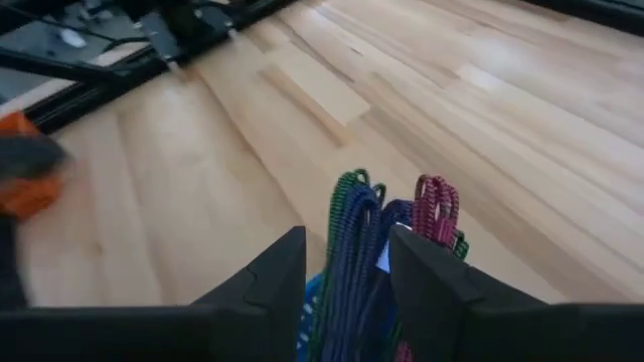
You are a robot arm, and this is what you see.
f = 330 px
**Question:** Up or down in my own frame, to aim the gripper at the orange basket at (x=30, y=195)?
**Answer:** down

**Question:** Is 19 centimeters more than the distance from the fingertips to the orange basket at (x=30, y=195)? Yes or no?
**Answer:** no

